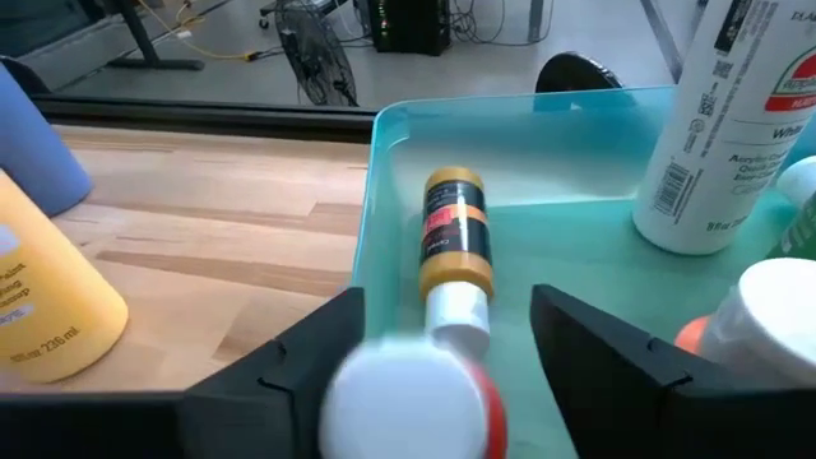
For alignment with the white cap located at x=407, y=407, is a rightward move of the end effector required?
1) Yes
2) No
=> 2
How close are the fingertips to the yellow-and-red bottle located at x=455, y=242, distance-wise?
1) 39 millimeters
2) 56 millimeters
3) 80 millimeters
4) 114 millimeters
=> 3
